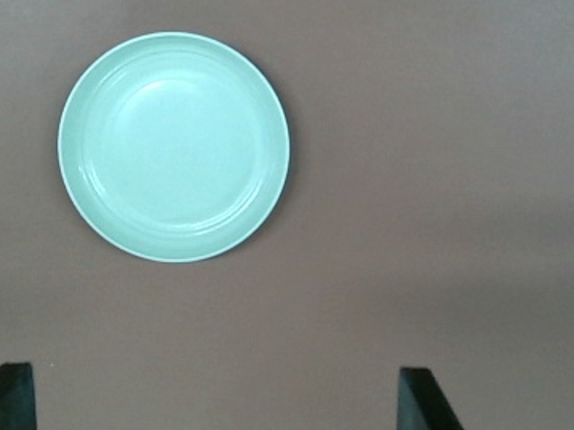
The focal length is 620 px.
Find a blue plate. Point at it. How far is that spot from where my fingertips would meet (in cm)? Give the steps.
Where the fingertips would meet: at (222, 381), depth ~ 16.4 cm
Blue plate: at (171, 144), depth ~ 54.8 cm
Forward = object depth - fingertip depth = 54.8 - 16.4 = 38.4 cm
Right of the fingertips ~ -7.0 cm
Down from the fingertips ~ -7.0 cm
Straight-line distance = sqrt(forward**2 + right**2 + down**2) = sqrt(38.4**2 + (-7.0)**2 + (-7.0)**2) = 39.7 cm
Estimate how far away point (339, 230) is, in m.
0.559
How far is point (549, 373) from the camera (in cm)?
57.0
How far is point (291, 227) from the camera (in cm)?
55.9
